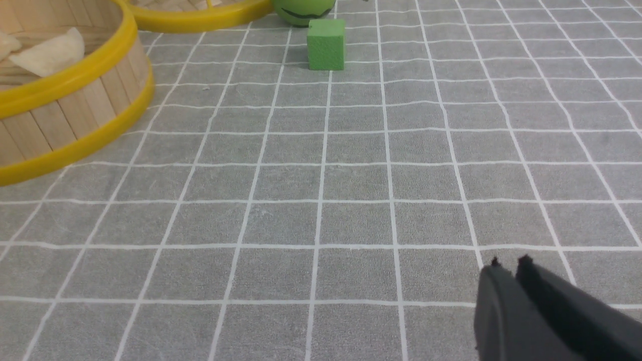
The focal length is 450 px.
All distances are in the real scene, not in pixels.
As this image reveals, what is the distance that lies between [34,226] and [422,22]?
419 mm

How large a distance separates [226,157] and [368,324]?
17.5cm

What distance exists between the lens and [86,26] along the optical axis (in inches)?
17.80

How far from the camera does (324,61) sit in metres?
0.431

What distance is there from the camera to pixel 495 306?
0.091m

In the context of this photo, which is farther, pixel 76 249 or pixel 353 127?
pixel 353 127

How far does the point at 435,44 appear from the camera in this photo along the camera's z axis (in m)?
0.470

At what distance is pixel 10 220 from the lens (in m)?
0.305

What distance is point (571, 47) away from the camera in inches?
17.92

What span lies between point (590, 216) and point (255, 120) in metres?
0.257

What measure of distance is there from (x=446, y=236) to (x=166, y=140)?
23.0cm

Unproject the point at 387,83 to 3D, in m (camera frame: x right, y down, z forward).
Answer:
(0.052, -0.096, 0.417)

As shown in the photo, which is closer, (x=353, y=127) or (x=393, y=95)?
(x=353, y=127)

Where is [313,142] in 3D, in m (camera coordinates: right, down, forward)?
(-0.013, -0.037, 0.357)

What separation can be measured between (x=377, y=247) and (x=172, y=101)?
0.797ft

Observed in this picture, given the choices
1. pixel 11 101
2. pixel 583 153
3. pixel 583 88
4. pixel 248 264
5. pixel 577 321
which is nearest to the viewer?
pixel 577 321

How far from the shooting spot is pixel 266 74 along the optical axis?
43.6 centimetres

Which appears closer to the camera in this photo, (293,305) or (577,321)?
(577,321)

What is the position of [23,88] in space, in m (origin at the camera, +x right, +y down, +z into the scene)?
(-0.206, -0.068, 0.306)

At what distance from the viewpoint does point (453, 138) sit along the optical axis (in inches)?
13.93

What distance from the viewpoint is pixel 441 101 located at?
0.392m

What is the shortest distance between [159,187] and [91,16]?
234mm

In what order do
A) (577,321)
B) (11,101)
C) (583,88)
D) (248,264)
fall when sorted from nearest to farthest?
(577,321)
(248,264)
(11,101)
(583,88)
